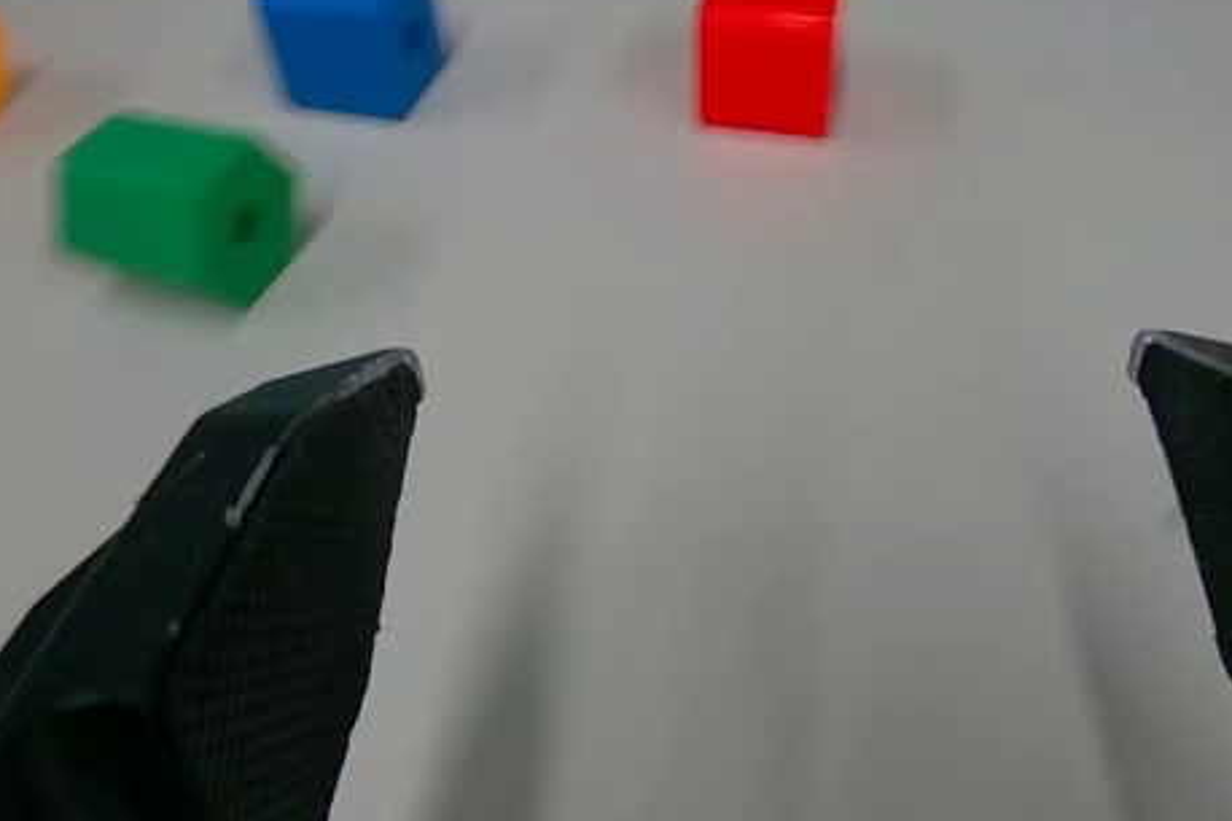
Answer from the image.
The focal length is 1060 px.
<question>Can the hand, opened 0.015 m, get around the green block located at column 173, row 200? Reply YES or NO.</question>
<answer>NO</answer>
<question>the depth at the green block located at column 173, row 200?</question>
<answer>It's 0.172 m away.</answer>
<question>Quick one: depth of the small blue plastic cube?</question>
<answer>It's roughly 0.220 m from the lens.</answer>
